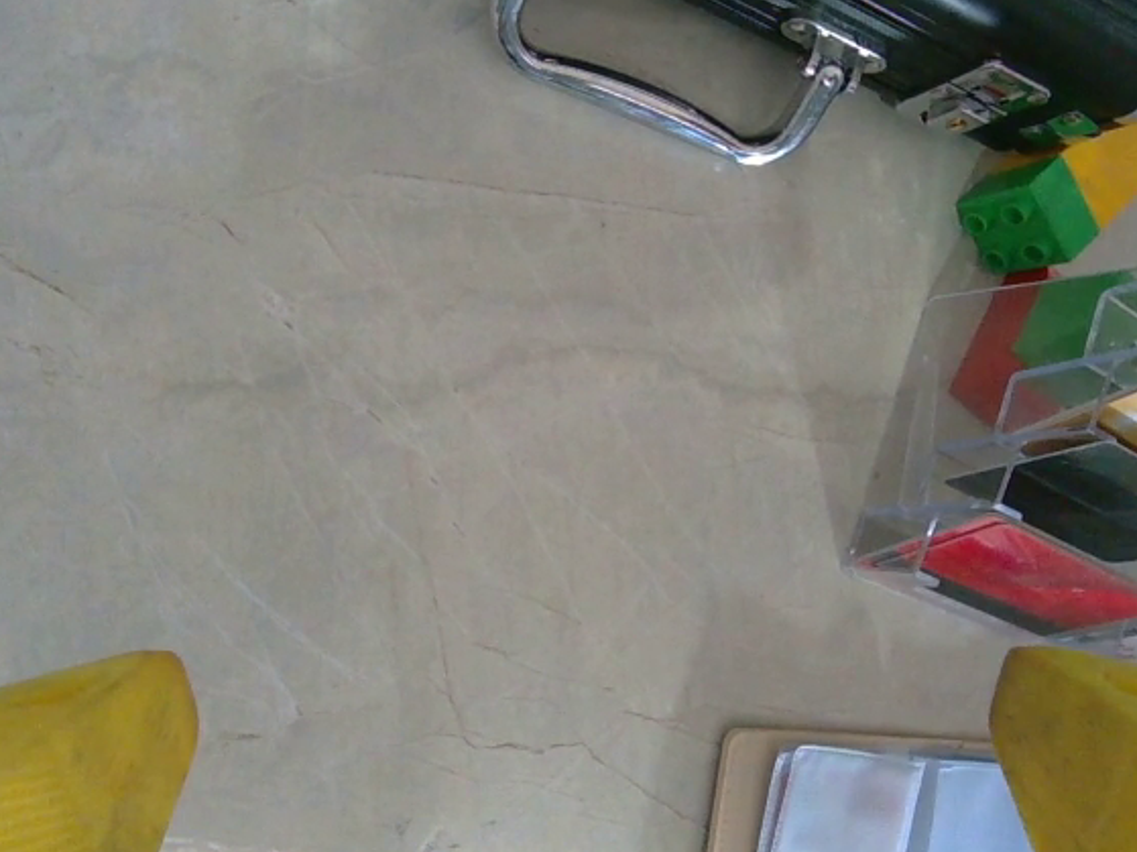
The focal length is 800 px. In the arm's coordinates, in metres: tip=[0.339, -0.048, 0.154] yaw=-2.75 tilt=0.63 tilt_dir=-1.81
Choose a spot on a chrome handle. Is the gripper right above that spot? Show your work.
Chrome handle: at (643, 106)
Spot straight below the gripper: (390, 543)
Error right in the image ≈ 0.069 m
Error up in the image ≈ 0.126 m
Image right, in the arm's axes = (cos(yaw), sin(yaw)) = (cos(-2.75), sin(-2.75)) = (-0.924, -0.382)
Image up, in the arm's axes = (-sin(yaw), cos(yaw)) = (0.382, -0.924)
Move = error right × image right + error up × image up = 0.069 × (-0.924, -0.382) + 0.126 × (0.382, -0.924) = (-0.016, -0.143) m
New position = tip + move = (0.339, -0.048) + (-0.016, -0.143) = (0.323, -0.191) m
Distance to move = √((-0.016)² + (-0.143)²) = 0.144 m
Lined up (within 0.02 m)? 0.144 ≥ 0.02, so no
